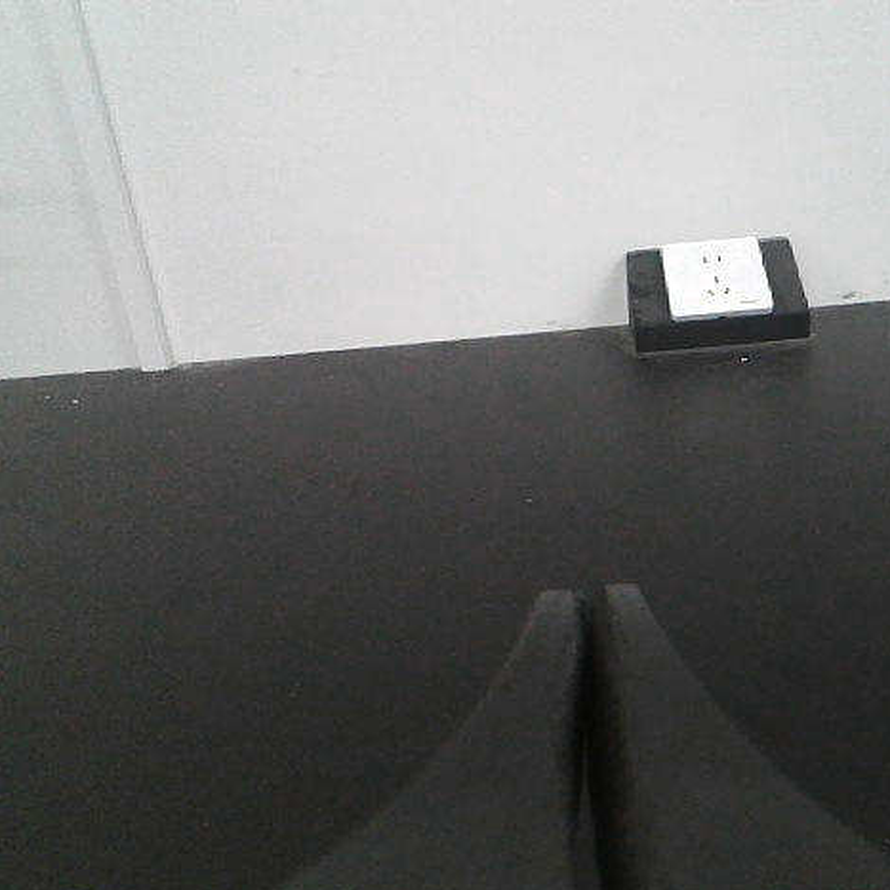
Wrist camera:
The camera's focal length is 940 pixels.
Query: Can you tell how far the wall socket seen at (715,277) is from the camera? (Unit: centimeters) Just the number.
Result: 80.2
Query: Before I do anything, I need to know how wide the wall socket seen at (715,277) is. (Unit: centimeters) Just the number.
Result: 8.4
